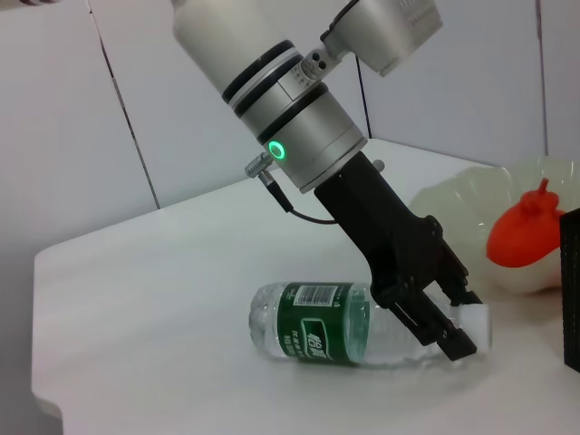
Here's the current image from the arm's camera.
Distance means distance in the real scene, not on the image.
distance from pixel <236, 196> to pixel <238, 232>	6 inches.
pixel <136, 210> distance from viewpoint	35 inches.
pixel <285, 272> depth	23 inches.
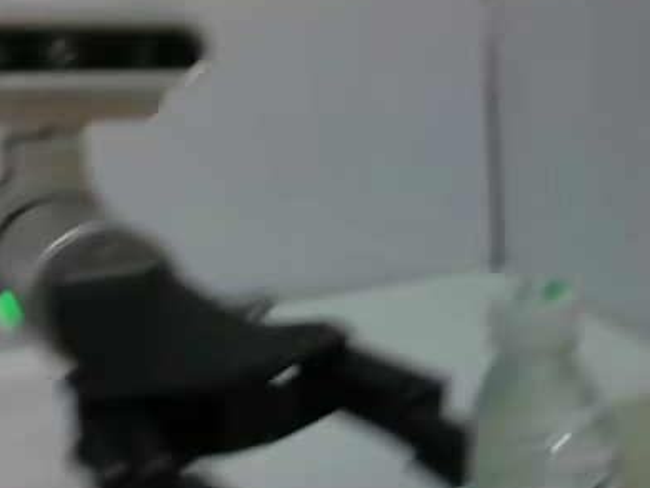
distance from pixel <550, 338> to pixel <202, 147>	22 inches.
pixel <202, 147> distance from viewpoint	34 inches.
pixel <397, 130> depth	36 inches.
